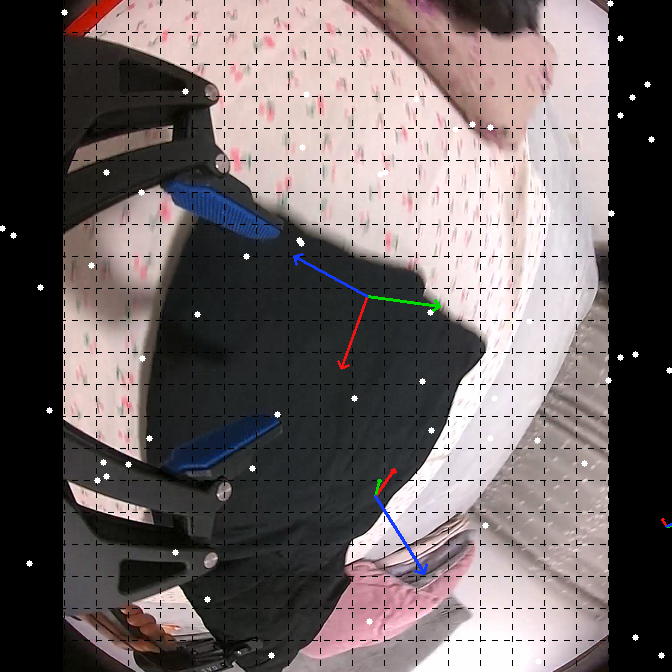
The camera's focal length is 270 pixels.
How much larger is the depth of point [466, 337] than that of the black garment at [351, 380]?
0.075 meters

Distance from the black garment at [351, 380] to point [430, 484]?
0.510 meters

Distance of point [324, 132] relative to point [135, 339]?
0.207 meters

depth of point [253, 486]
0.243 meters

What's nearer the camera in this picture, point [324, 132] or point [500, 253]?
point [324, 132]

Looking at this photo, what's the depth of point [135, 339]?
0.157 meters

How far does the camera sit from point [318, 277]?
0.197 meters

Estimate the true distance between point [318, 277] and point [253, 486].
0.219 meters

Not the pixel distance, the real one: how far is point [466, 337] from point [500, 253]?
0.141 meters

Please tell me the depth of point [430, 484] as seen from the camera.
0.571 meters

